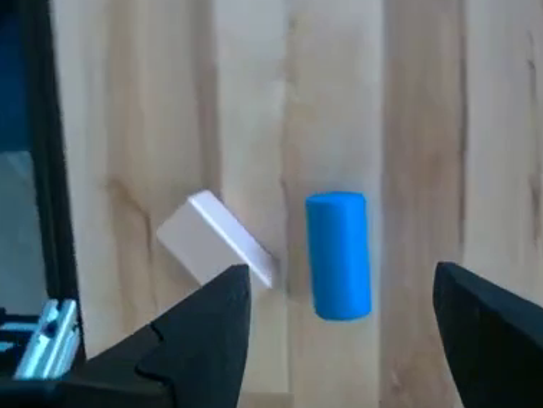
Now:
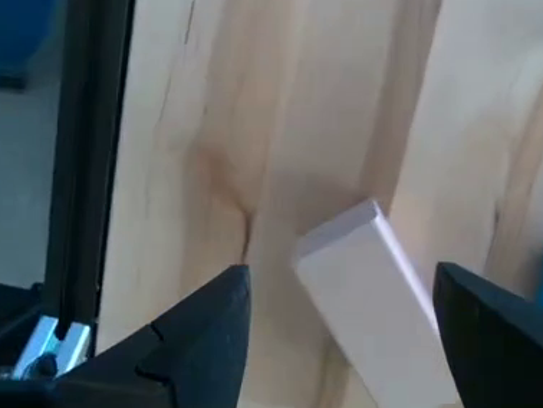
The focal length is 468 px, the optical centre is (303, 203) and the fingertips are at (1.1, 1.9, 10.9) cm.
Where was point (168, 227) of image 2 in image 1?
[106, 240]
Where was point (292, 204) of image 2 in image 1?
[167, 204]
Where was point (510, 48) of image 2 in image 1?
[262, 87]
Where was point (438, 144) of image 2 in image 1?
[240, 150]
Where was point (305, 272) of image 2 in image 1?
[167, 239]
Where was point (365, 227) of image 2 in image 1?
[186, 204]
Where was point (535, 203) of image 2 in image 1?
[302, 174]
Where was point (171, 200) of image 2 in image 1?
[104, 219]
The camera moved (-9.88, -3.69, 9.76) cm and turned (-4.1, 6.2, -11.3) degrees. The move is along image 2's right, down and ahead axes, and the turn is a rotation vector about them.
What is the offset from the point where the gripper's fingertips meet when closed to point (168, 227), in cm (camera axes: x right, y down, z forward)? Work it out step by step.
Match in image 1: (106, 240)
Lens distortion: small
Without the rotation = (106, 240) rotated by (4.1, -6.2, 11.3) degrees = (43, 161)
Shift in x = 43 - 168 = -125 px
Pixels from centre = 43 - 303 = -260 px
Depth = (focal length · move right - pixels from centre · move ahead) / shift = (468 · (-9.88) - (-260) · 9.76) / (-125) = (-4623.84 - (-2537.6)) / (-125) = -2086.24 / (-125) = 16.7 cm
Right of the camera = (x - centre x) · depth / focal length = (168 - 303) · 16.7 / 468 = -4.8 cm
Down from the camera = (y - centre y) · depth / focal length = (227 - 203) · 16.7 / 468 = 0.9 cm
Offset = (right, down, depth) - fingertips = (-4.8, 0.9, 16.7) - (1.1, 1.9, 10.9) = (-5.9, -1.0, 5.8) cm
Would the fingertips close on that exact spot? no
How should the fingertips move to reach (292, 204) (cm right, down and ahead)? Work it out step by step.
Match in image 1: (167, 204)
Lens distortion: small
Without the rotation = (167, 204) rotated by (4.1, -6.2, 11.3) degrees = (116, 137)
Shift in x = 116 - 292 = -176 px
Pixels from centre = 116 - 303 = -187 px
Depth = (focal length · move right - pixels from centre · move ahead) / shift = (468 · (-9.88) - (-187) · 9.76) / (-176) = (-4623.84 - (-1825.12)) / (-176) = -2798.72 / (-176) = 15.9 cm
Right of the camera = (x - centre x) · depth / focal length = (292 - 303) · 15.9 / 468 = -0.4 cm
Down from the camera = (y - centre y) · depth / focal length = (204 - 203) · 15.9 / 468 = 0.0 cm
Offset = (right, down, depth) - fingertips = (-0.4, 0.0, 15.9) - (1.1, 1.9, 10.9) = (-1.5, -1.9, 5.0) cm
Would the fingertips close on that exact spot? no
